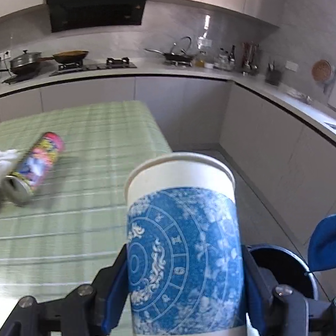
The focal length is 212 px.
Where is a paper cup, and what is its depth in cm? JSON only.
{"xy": [184, 257], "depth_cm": 7.8}
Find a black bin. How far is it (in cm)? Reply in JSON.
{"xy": [293, 267], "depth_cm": 46.7}
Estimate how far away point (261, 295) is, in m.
0.073
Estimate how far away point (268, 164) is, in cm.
143.9
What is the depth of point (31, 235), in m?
0.199
